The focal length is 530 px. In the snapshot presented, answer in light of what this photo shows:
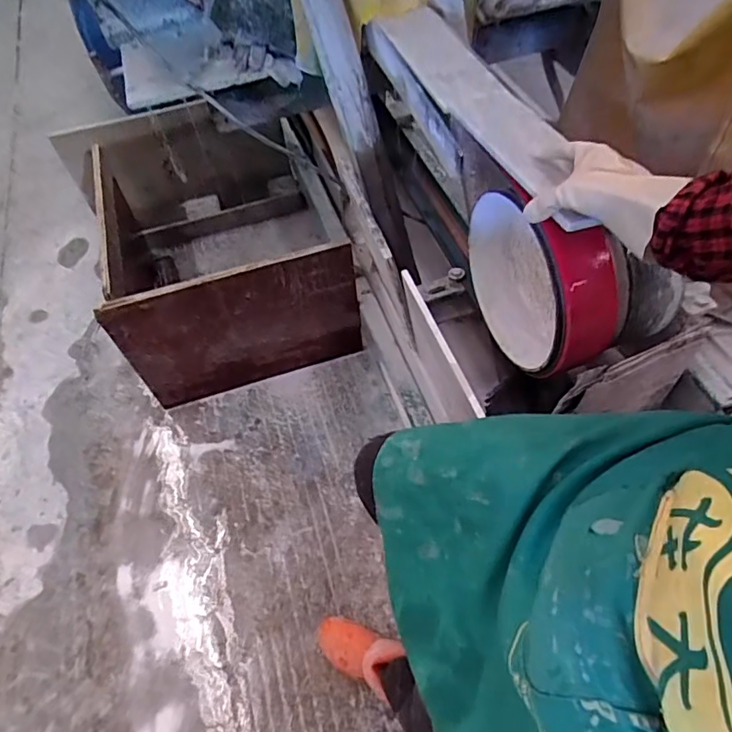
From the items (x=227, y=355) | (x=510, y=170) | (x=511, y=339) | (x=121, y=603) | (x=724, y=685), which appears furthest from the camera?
(x=227, y=355)

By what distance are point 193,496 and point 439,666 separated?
2.967 ft

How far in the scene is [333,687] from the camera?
1034 mm

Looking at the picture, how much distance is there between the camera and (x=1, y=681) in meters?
1.078

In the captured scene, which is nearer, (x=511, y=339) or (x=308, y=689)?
(x=511, y=339)

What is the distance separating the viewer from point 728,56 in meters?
0.909

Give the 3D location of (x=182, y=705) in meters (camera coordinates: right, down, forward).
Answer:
(-0.359, 0.665, 1.032)

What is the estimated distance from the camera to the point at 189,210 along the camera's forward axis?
1.826 meters

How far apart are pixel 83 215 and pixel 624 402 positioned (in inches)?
72.53

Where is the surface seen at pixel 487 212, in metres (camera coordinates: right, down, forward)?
(0.182, -0.231, 0.792)

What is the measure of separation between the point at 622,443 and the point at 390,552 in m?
0.290

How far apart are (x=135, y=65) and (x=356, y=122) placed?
44.9cm

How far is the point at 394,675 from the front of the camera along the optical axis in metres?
0.826

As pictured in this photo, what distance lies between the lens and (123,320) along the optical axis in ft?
3.753

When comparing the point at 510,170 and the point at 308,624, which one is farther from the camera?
the point at 308,624

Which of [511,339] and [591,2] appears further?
[591,2]

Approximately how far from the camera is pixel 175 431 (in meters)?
1.396

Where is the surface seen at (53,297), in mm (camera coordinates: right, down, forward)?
(-1009, -222, 1702)

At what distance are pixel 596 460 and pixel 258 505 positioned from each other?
953 mm

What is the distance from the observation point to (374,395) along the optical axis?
1.416 metres

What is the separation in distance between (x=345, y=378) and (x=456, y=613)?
0.941 meters

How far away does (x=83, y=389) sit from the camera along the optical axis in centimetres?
148.8

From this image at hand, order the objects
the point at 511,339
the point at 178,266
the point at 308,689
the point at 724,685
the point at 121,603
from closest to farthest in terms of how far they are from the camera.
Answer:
the point at 724,685 → the point at 511,339 → the point at 308,689 → the point at 121,603 → the point at 178,266
